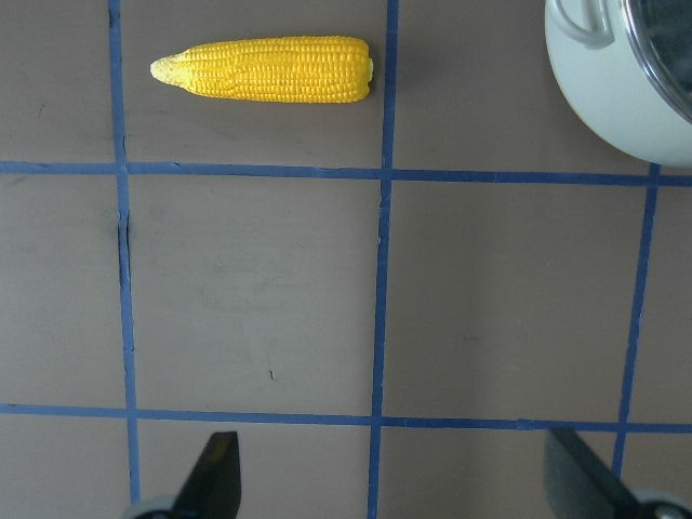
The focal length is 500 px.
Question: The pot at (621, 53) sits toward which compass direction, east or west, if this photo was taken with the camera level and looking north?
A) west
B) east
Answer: B)

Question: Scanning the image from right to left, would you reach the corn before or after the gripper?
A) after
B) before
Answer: A)

